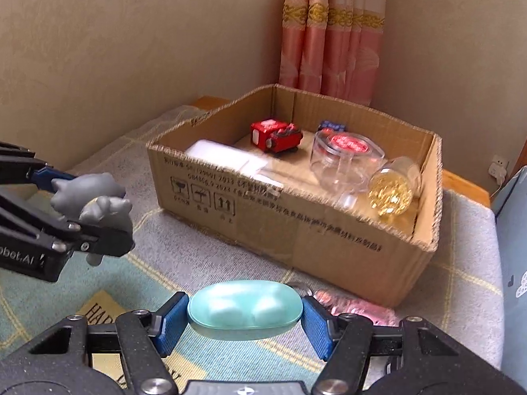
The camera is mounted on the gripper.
<question>To describe the box at pixel <292, 224> compared to the red toy car in real life, which word is accurate, smaller or bigger?
A) bigger B) smaller</question>
<answer>A) bigger</answer>
<question>If a camera's view just spans the box at pixel <292, 224>, would the red toy car at that same distance fit inside it too?
A) yes B) no</question>
<answer>A) yes</answer>
